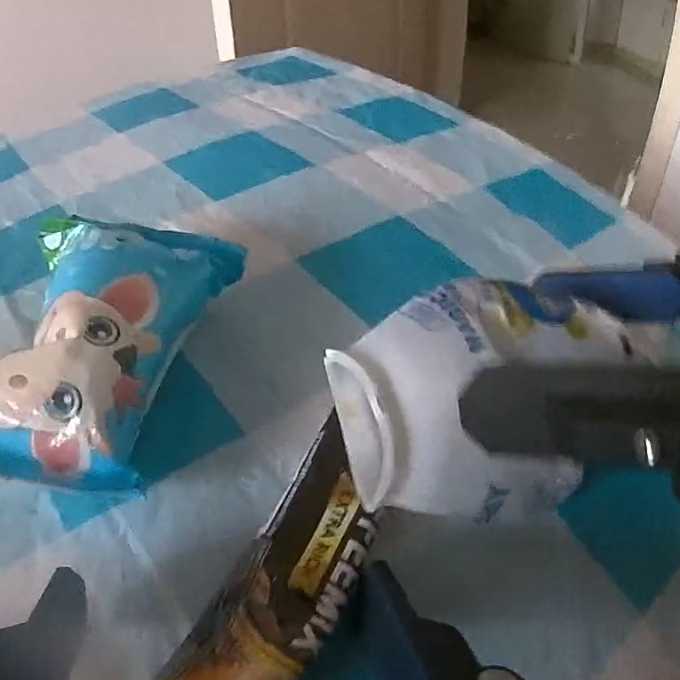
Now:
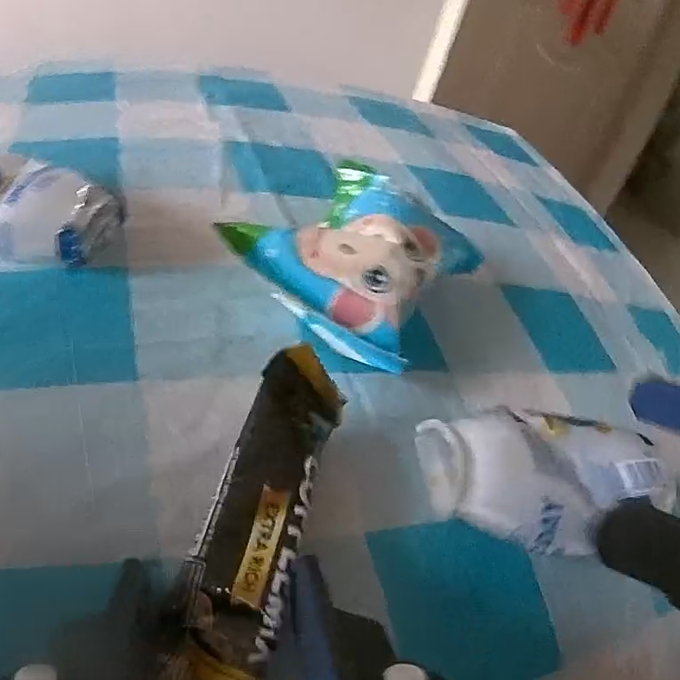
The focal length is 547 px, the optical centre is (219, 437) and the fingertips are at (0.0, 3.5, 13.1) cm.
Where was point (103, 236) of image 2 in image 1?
out of view
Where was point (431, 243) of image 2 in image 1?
[139, 296]
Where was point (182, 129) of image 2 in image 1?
out of view
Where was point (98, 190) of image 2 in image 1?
out of view
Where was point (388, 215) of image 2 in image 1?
[75, 290]
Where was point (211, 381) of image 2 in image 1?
out of view
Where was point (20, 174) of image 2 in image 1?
out of view
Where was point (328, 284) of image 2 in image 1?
[19, 434]
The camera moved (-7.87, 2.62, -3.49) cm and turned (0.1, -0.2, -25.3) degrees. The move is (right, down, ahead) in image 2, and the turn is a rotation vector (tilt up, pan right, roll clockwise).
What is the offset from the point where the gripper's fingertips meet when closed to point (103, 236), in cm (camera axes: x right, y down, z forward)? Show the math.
Match in image 1: out of view, so can't triangulate
Estimated depth ≈ 18.9 cm
Right of the camera ≈ -4.3 cm
Down from the camera ≈ -7.4 cm
Offset = (right, down, depth) - fingertips = (-4.3, -7.4, 18.9) - (0.0, 3.5, 13.1) = (-4.3, -10.9, 5.8) cm
Between the fingers? no
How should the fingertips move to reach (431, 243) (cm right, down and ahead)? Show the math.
Match in image 1: (139, 296)
Lens distortion: too large to triangulate
Estimated depth ≈ 17.7 cm
Right of the camera ≈ 7.6 cm
Down from the camera ≈ -7.0 cm
Offset = (right, down, depth) - fingertips = (7.6, -7.0, 17.7) - (0.0, 3.5, 13.1) = (7.6, -10.5, 4.6) cm
Between the fingers? no
